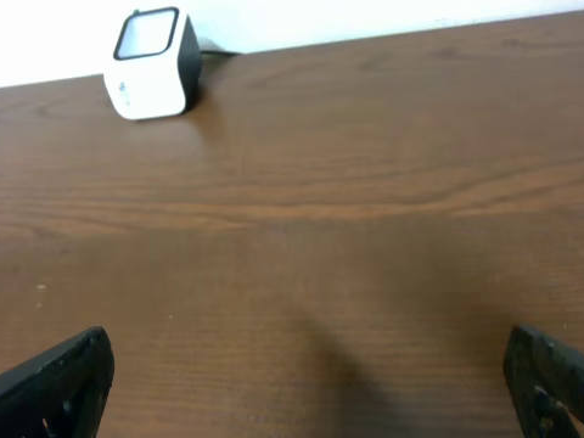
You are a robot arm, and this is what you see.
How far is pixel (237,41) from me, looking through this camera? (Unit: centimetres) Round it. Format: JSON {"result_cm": 57}
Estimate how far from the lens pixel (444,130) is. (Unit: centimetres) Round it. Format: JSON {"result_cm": 35}
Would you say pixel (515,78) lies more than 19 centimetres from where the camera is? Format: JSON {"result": true}
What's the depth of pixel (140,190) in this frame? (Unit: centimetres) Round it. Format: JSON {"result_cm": 37}
